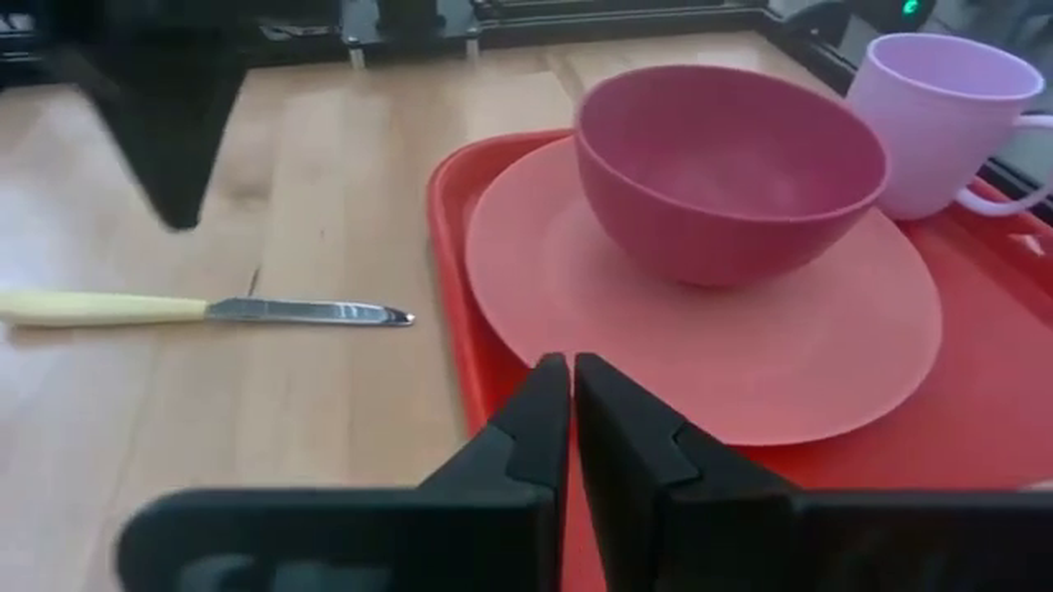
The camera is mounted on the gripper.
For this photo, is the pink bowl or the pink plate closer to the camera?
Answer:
The pink plate
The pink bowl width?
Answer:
14.0 cm
